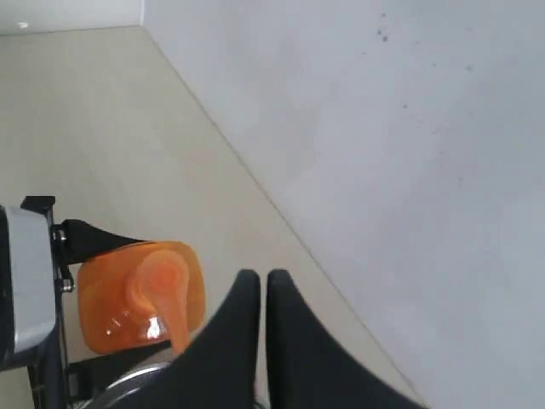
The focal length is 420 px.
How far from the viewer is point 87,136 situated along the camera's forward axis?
639mm

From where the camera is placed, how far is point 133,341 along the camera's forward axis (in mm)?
275

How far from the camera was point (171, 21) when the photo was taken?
750 millimetres

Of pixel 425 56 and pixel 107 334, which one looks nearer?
pixel 107 334

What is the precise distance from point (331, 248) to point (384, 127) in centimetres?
20.4

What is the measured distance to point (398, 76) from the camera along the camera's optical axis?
40.1 centimetres

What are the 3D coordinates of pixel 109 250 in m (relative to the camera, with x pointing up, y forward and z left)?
(-0.046, 0.305, 0.117)

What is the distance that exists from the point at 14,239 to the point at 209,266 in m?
0.35

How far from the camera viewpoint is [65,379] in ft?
0.79

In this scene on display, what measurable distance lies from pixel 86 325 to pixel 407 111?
32.7 cm

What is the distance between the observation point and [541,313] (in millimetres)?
354

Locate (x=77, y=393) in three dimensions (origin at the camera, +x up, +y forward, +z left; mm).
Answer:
(-121, 249, 114)

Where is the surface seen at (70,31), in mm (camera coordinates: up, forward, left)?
(289, 787, 373)

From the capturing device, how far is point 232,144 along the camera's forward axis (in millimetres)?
700

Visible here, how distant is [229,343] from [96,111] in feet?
2.22

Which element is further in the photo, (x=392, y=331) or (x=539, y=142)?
(x=392, y=331)

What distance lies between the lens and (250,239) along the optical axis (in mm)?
601

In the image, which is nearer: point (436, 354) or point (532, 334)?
point (532, 334)

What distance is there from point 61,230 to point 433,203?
327 millimetres

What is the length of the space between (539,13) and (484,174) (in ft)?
0.42

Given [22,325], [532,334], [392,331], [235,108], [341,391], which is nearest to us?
[341,391]

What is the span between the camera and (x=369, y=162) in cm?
46.5

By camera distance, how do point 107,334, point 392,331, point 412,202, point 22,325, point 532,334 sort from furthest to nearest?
point 392,331
point 412,202
point 532,334
point 107,334
point 22,325
